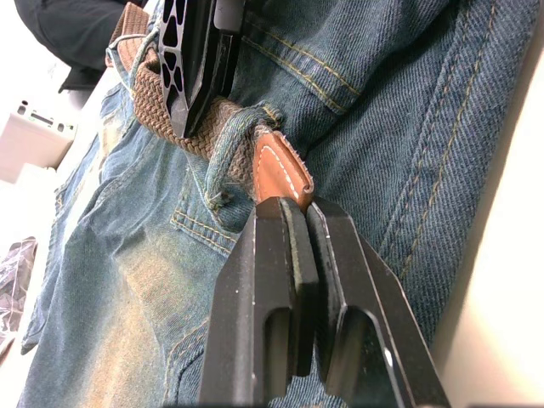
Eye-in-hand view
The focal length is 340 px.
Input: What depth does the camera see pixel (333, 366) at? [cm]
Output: 6.4 cm
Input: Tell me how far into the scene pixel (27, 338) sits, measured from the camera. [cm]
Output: 33.5 cm
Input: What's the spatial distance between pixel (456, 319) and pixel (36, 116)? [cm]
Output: 71.5 cm
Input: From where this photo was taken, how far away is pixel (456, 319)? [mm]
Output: 81 mm
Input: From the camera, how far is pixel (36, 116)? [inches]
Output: 23.5 in
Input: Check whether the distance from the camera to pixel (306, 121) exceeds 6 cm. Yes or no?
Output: Yes
